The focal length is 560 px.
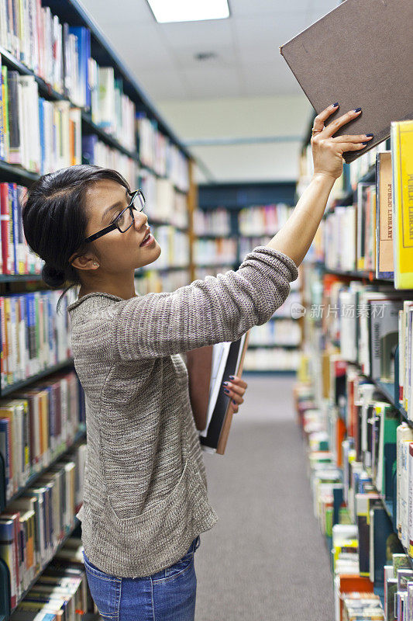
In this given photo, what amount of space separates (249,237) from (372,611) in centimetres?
562

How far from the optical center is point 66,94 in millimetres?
1983

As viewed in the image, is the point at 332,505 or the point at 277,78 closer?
the point at 332,505

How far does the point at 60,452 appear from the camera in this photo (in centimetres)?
199

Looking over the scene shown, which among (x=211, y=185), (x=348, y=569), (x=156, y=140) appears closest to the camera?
(x=348, y=569)

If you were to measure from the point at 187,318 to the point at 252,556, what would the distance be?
1950 millimetres

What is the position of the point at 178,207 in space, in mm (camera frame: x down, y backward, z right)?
(-896, -4867, -243)

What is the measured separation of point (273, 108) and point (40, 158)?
4174mm

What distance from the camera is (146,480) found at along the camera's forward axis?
3.30 feet

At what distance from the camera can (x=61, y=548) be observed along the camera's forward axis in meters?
2.02

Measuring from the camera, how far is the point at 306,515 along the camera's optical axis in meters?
2.86

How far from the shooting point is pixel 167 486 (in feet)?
3.38

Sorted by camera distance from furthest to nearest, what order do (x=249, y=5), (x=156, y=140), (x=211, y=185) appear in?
(x=211, y=185), (x=156, y=140), (x=249, y=5)

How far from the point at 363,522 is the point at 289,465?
2.00 metres

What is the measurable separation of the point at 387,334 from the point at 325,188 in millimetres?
861

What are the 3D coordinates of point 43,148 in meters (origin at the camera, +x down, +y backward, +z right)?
(-0.52, -1.78, -0.52)

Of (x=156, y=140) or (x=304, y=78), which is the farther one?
(x=156, y=140)

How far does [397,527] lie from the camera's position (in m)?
1.32

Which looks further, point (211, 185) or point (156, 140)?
point (211, 185)

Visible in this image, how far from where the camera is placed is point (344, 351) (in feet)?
7.30

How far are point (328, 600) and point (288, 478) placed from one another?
127 centimetres

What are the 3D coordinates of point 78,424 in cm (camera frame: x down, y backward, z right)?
(45, -221, -51)

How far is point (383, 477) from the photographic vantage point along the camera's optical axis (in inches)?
58.2
